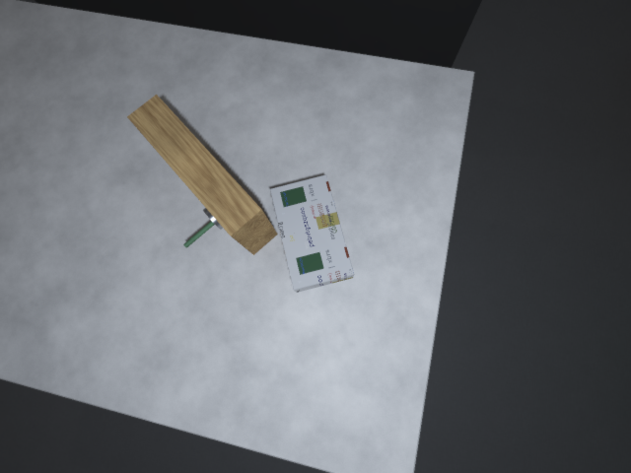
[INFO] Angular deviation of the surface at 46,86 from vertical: 90°
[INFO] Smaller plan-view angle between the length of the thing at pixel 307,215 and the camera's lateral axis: 76°
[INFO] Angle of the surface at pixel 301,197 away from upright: 90°
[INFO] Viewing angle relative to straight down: 14°
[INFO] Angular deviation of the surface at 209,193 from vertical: 90°
